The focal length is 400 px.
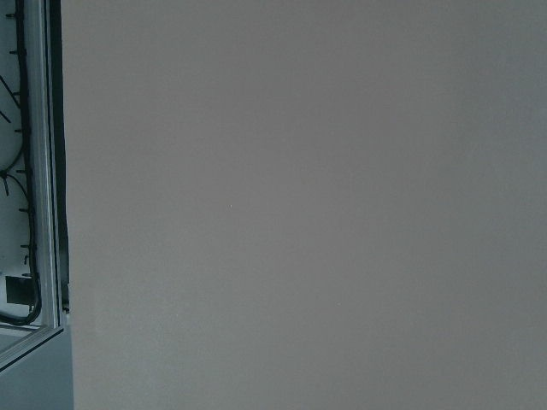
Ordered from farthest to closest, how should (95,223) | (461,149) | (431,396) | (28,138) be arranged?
(28,138) → (95,223) → (431,396) → (461,149)

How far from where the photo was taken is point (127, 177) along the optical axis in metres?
0.355

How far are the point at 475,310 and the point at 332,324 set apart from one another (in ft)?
0.385

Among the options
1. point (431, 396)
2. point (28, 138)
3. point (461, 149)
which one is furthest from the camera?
point (28, 138)

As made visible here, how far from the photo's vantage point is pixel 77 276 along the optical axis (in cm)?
37.6

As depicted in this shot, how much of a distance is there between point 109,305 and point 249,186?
17.7cm

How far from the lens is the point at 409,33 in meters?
0.305

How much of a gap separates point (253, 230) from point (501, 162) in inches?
8.04

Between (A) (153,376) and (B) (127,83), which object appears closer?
(B) (127,83)

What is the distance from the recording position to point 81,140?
358mm

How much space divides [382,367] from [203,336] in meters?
0.160

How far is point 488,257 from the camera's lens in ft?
1.041

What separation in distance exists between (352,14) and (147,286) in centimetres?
29.1

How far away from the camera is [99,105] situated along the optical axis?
351 mm

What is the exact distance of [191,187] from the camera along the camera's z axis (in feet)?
1.140

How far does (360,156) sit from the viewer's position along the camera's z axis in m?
0.322

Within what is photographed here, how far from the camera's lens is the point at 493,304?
32.1 cm

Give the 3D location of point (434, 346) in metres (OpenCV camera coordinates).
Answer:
(0.135, 0.117, 0.333)

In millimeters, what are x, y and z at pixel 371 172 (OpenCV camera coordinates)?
(79, -28, 323)

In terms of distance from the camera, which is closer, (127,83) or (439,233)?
(439,233)

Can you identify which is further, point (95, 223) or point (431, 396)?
point (95, 223)

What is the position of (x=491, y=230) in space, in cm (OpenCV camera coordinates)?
(17.2, 1.8, 31.4)

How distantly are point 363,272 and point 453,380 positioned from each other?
0.119 m
